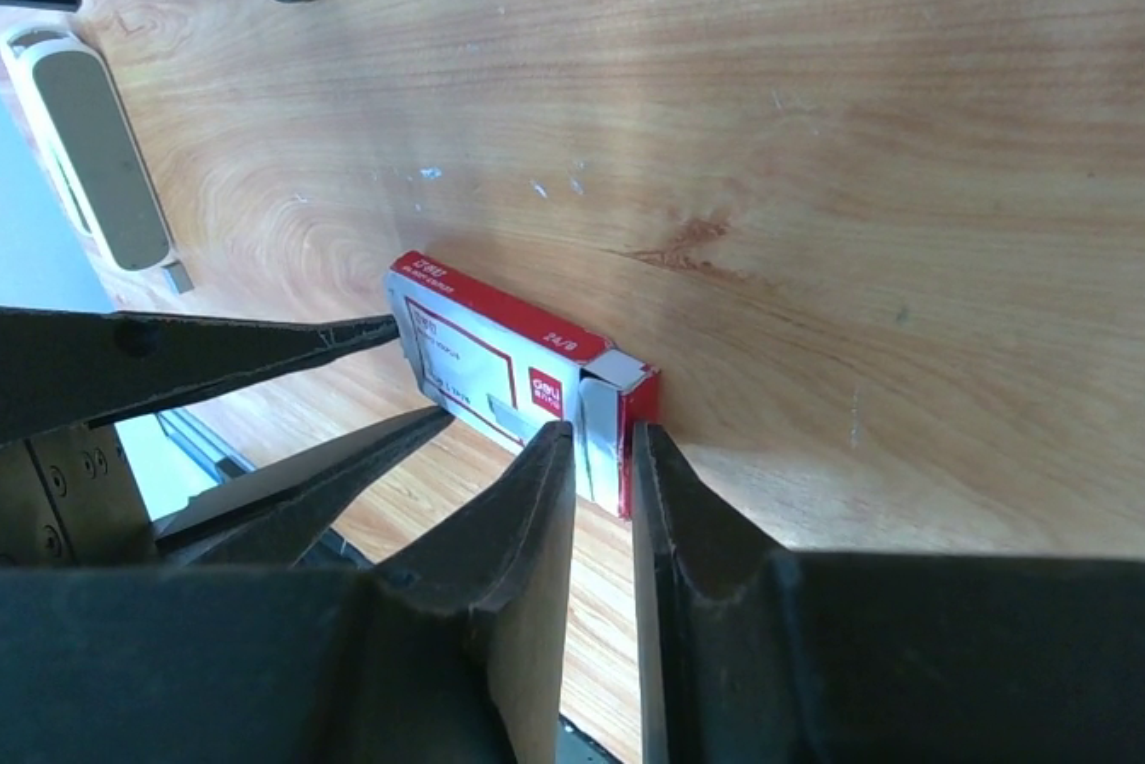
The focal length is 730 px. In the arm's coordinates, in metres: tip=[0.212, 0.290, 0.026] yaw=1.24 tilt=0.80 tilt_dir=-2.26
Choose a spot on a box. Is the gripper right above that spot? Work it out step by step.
Box: at (515, 367)
Where the gripper would land: (586, 429)
Gap right in the image ~ -0.020 m
Gap up in the image ~ 0.006 m
Image right, in the arm's axes = (cos(yaw), sin(yaw)) = (cos(1.24), sin(1.24)) = (0.325, 0.946)
Image up, in the arm's axes = (-sin(yaw), cos(yaw)) = (-0.946, 0.325)
Move = gap right * image right + gap up * image up = -0.020 * (0.325, 0.946) + 0.006 * (-0.946, 0.325) = (-0.012, -0.017) m
Target = tip + move = (0.212, 0.290) + (-0.012, -0.017) = (0.200, 0.273) m
Distance to move = sqrt((-0.012)**2 + (-0.017)**2) = 0.021 m
Lined up (within 0.02 m)? 0.021 >= 0.02, so no
